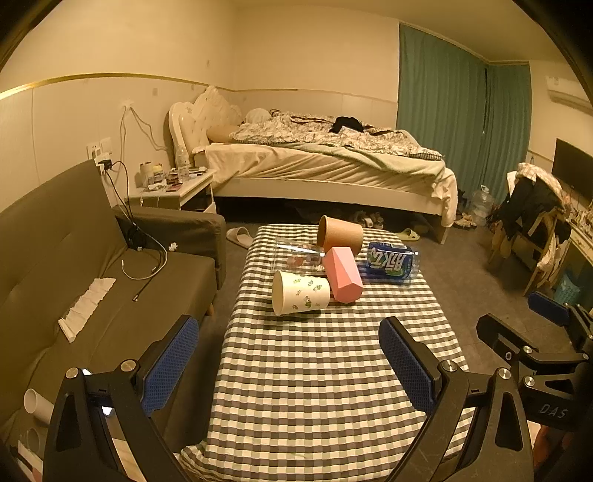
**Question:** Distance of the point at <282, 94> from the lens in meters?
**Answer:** 2.30 meters

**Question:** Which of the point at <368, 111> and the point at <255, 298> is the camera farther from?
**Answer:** the point at <368, 111>

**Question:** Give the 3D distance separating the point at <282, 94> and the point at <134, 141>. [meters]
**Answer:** 2.04 meters

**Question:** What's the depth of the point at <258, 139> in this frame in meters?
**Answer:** 1.42 meters

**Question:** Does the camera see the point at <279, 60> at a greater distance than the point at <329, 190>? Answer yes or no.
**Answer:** yes

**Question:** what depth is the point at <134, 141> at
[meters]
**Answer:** 0.95 meters

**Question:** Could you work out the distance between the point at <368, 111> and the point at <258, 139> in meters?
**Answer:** 1.79 meters

